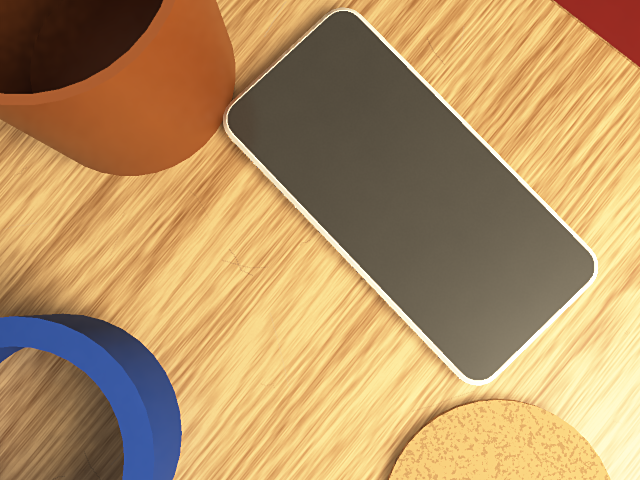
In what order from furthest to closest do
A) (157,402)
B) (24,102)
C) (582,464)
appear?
(582,464), (157,402), (24,102)

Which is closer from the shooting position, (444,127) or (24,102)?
(24,102)

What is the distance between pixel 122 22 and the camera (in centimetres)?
30.3

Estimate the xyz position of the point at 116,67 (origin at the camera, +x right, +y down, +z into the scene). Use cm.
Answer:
(-5.3, -4.5, 19.3)

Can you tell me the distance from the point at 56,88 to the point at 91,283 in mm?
81

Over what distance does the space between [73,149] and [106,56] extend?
0.224ft

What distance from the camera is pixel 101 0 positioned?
30.4 centimetres

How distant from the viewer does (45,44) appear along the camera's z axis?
0.992 feet

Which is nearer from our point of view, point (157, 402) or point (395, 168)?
point (157, 402)

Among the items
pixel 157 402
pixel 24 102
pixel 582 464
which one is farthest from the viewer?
pixel 582 464

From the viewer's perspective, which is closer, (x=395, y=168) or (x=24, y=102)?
(x=24, y=102)

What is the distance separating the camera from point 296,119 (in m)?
0.295

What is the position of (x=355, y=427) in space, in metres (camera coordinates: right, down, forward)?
(0.014, 0.075, 0.293)

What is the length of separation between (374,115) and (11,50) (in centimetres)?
14.3

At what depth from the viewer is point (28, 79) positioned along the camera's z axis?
0.299 meters

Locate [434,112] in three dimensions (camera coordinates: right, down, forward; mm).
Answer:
(46, -51, 295)

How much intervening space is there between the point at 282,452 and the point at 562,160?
164 mm

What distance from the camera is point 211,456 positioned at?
0.293 meters

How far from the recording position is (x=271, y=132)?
0.967 ft

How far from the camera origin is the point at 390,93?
0.971ft

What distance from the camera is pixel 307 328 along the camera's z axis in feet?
0.973

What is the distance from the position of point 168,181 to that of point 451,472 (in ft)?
0.531

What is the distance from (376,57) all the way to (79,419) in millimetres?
188
